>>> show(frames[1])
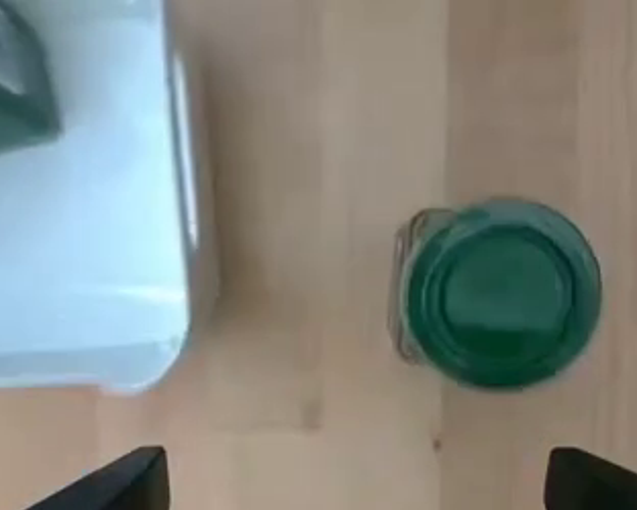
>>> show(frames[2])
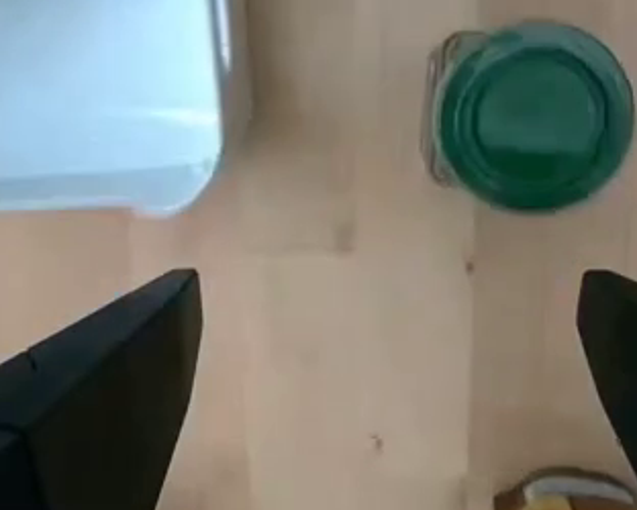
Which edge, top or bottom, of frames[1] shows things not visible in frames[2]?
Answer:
top
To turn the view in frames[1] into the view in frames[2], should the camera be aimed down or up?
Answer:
down
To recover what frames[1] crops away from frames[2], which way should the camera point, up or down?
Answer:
down
